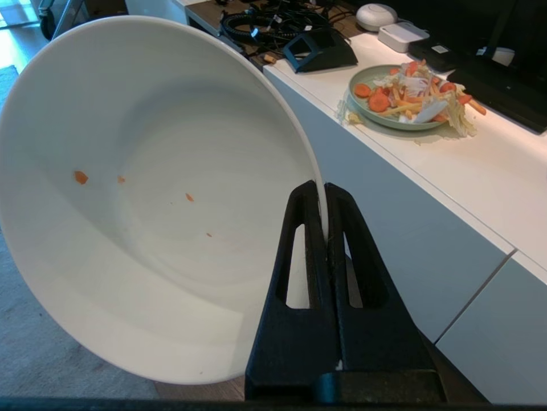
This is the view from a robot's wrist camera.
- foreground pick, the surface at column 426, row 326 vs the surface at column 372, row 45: the surface at column 426, row 326
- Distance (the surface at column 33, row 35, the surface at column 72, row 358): 1633 mm
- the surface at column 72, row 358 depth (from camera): 767 mm
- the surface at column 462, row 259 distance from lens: 515 mm
